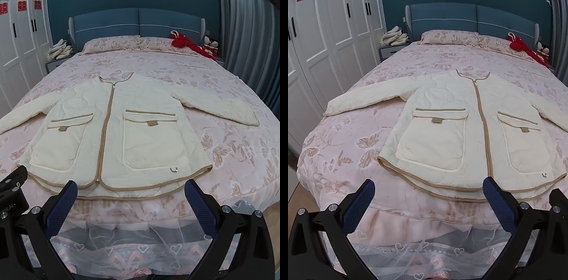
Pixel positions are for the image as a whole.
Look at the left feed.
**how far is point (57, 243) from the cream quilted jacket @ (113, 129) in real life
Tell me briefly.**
Roughly 32.8cm.

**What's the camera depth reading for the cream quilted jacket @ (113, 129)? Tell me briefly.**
Maybe 36.2cm.

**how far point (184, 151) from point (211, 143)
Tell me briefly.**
I'd say 11.5cm.

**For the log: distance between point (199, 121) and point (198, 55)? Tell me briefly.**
Just about 136.8cm.

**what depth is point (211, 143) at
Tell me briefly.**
36.1cm from the camera.

